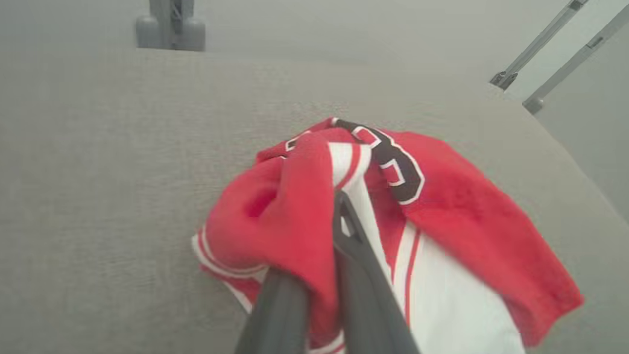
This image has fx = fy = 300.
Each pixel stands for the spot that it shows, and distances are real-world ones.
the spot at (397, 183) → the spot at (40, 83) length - 0.25 m
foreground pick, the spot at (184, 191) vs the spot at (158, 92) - the spot at (184, 191)
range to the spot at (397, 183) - 0.17 m
